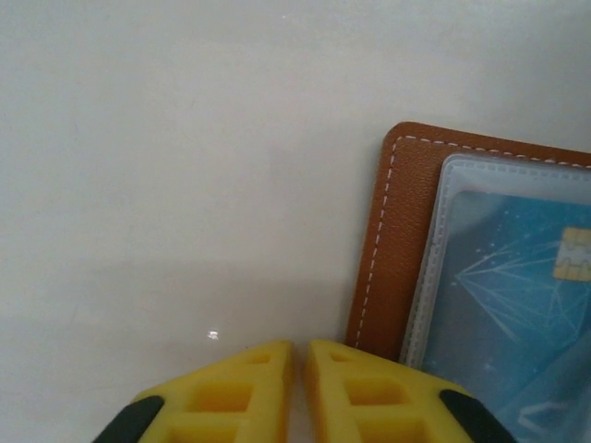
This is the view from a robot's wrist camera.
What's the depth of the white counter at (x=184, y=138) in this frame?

Roughly 3.5in from the viewpoint.

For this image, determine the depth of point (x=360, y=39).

Depth: 3.3in.

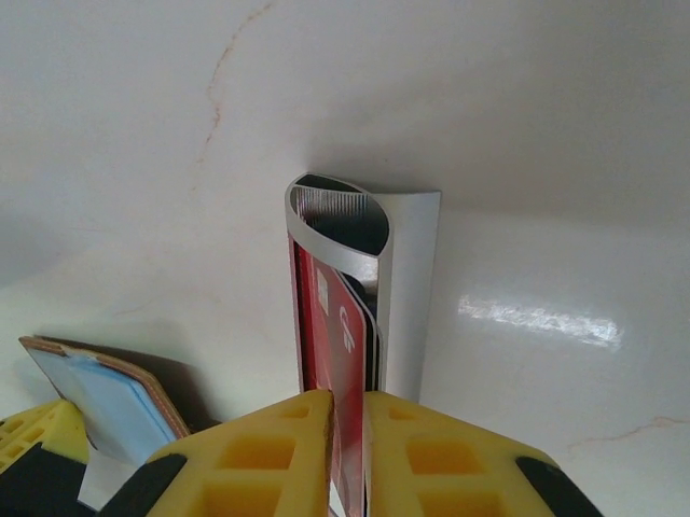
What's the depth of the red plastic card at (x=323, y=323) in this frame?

Roughly 4.4in from the viewpoint.

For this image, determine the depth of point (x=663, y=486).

Depth: 5.0in.

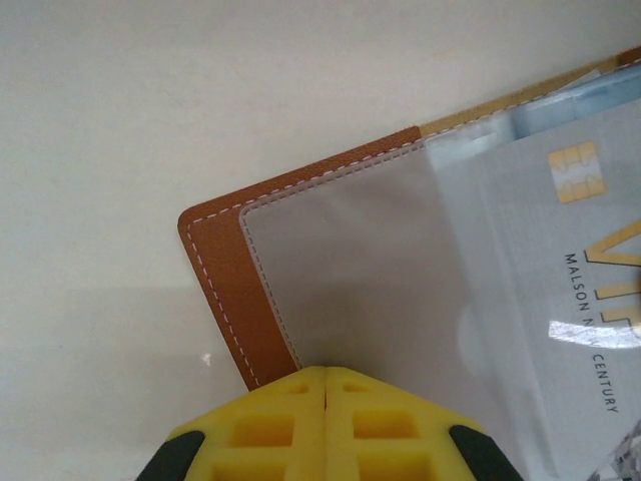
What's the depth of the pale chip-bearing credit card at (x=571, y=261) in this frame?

Roughly 3.6in from the viewpoint.

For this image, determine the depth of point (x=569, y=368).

Depth: 3.7in.

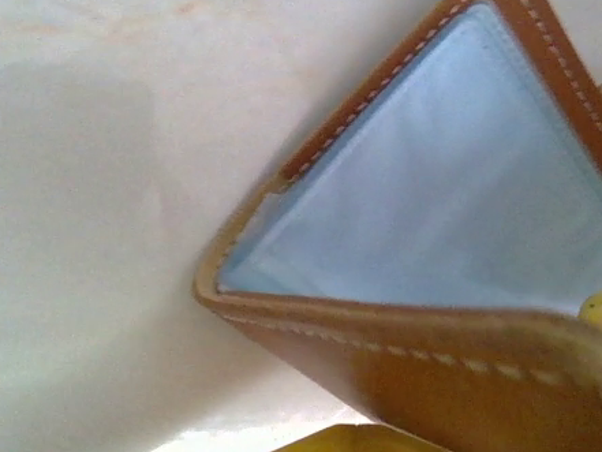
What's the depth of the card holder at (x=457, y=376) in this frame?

Roughly 2.0in from the viewpoint.

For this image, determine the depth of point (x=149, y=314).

Depth: 3.8in.

